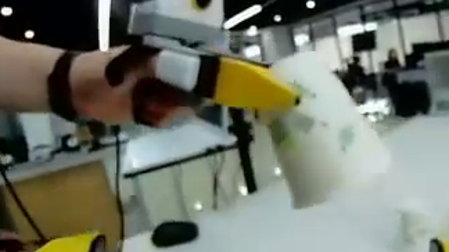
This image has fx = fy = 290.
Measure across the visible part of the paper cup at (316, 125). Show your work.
True span: about 5.3 cm
Opposite edges: (274, 142), (358, 109)
Span in pixels = sqrt((358 - 274)^2 + (142 - 109)^2) = 90 px
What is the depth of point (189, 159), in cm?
61.3
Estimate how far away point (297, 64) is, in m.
0.174
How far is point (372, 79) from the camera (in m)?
5.101
